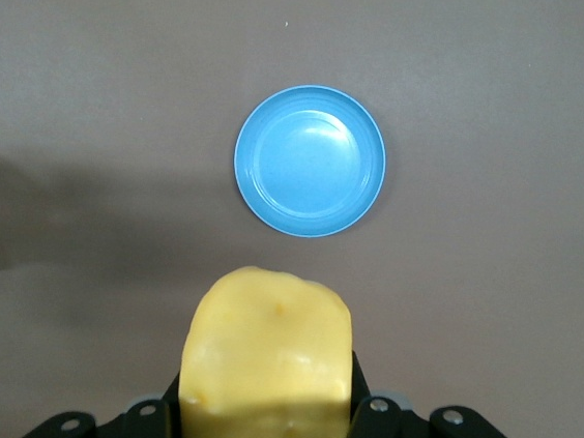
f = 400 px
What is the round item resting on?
A plain grey-brown surface
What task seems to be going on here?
Possibly picking up or placing something
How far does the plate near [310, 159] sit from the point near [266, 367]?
about 44 cm
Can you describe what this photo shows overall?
A round blue plate lies on a plain grey-brown surface, seen from above. At the bottom edge is a smooth, rounded yellow shape with black parts on either side of it. A soft shadow falls across the left side.
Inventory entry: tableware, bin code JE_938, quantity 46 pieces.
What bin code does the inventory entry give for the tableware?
The bin code is JE_938.
